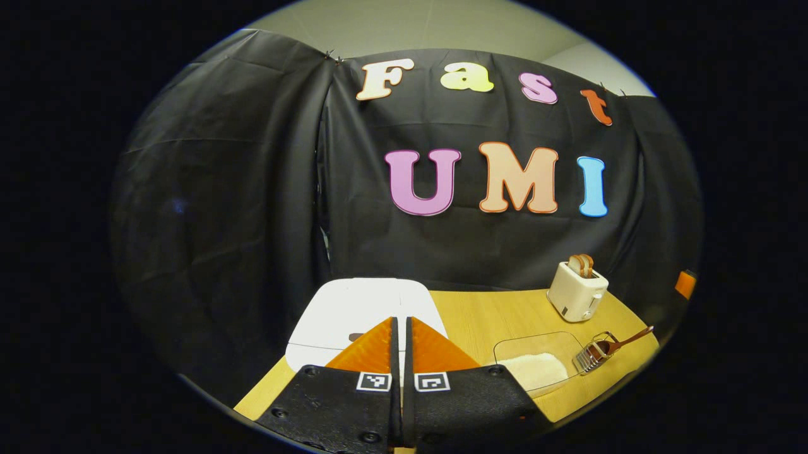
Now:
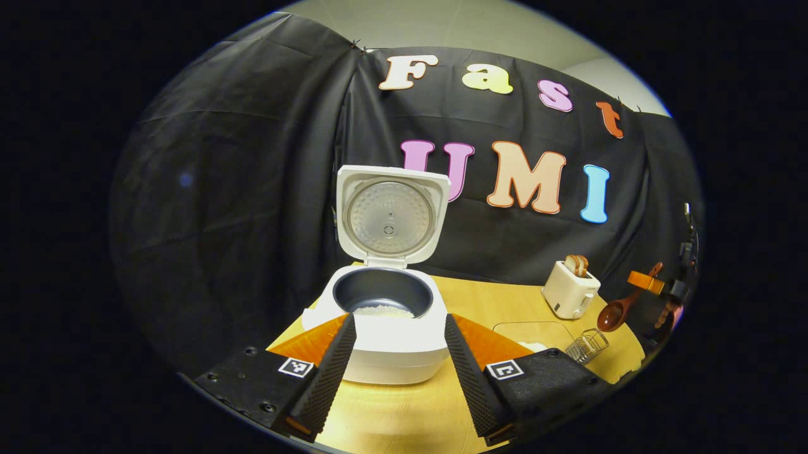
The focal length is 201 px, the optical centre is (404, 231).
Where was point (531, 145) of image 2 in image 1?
[520, 143]
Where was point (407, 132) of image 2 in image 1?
[390, 143]
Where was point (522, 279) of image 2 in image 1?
[526, 284]
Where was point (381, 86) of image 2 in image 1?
[358, 96]
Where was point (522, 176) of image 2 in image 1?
[514, 176]
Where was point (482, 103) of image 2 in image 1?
[464, 104]
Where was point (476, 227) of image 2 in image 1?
[471, 235]
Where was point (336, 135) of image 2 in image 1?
[316, 153]
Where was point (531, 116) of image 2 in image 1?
[516, 113]
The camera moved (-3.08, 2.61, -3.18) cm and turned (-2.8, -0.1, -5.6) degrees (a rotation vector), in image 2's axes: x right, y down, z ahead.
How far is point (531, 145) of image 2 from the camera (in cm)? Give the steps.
Match in image 1: (520, 143)
Lens distortion: too large to triangulate
Depth by eye ≈ 60.2 cm
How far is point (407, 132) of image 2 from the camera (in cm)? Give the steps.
Match in image 1: (390, 143)
Lens distortion: too large to triangulate
Depth by eye ≈ 73.5 cm
